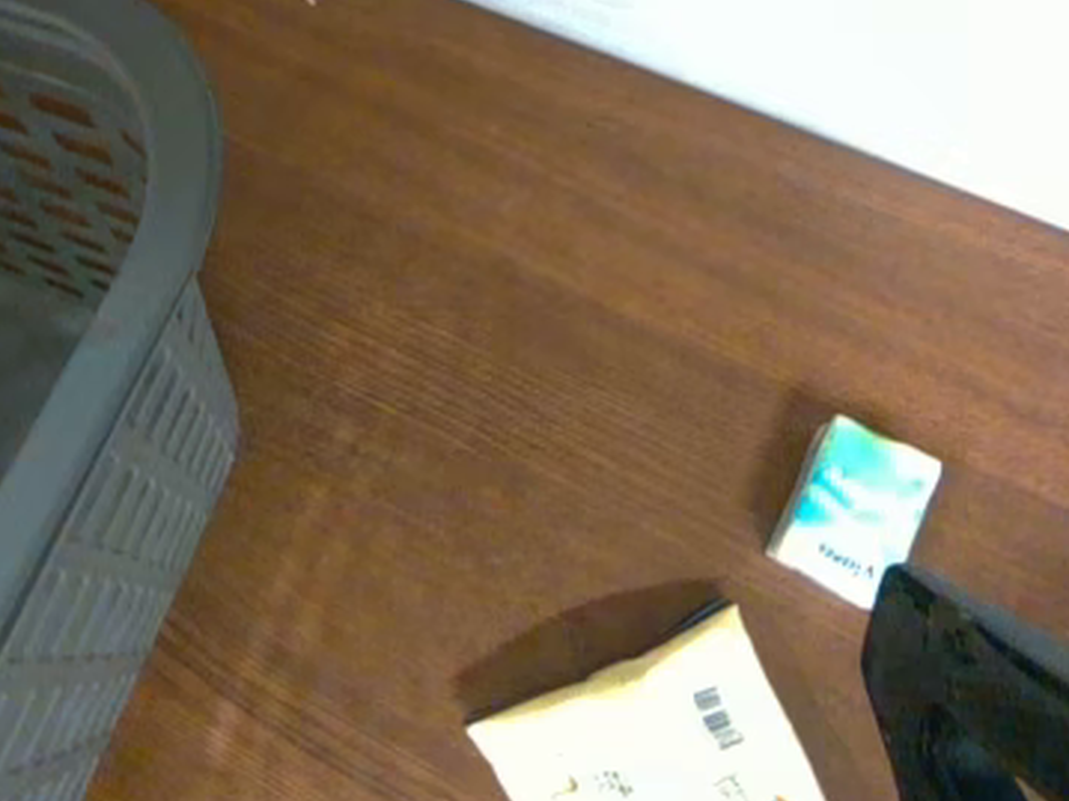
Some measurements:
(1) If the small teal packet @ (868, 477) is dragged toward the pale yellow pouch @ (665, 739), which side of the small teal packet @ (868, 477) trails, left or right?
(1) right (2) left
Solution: 1
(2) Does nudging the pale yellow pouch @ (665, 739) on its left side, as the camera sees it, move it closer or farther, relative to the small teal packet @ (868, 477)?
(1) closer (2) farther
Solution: 1
